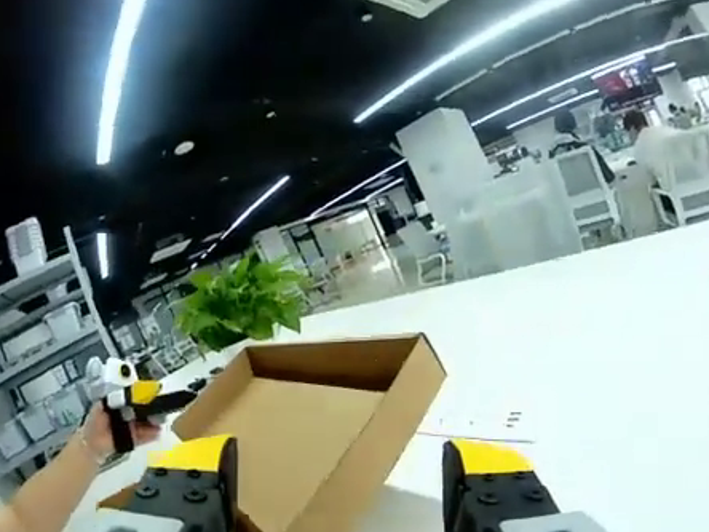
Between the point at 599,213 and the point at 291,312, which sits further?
the point at 599,213

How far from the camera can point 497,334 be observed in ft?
1.74

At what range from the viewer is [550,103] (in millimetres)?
4455

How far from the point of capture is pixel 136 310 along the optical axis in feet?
15.07

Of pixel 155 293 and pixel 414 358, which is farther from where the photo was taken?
pixel 155 293

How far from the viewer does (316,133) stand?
4.15 m

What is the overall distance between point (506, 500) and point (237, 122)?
11.884 feet

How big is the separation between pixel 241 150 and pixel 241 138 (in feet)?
0.95

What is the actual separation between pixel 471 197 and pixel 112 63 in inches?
81.54

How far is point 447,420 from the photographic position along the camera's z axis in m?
0.36

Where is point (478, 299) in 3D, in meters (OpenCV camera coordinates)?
(0.297, 0.076, 0.764)

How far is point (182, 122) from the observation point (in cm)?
260.6

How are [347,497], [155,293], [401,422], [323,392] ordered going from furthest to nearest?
[155,293] → [323,392] → [401,422] → [347,497]

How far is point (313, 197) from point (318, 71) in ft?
8.11

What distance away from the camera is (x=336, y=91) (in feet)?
10.92

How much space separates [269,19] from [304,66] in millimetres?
785

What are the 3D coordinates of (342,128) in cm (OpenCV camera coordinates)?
(-13.5, -186.3, 429.0)

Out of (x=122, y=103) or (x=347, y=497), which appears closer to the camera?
(x=347, y=497)

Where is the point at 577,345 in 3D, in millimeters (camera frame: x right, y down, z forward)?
(304, 100, 373)

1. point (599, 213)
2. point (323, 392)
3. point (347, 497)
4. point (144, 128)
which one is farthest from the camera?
point (144, 128)

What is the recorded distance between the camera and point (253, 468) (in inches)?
9.75

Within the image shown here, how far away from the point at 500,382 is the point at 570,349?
11.0cm

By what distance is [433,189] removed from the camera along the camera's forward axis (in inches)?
207.29
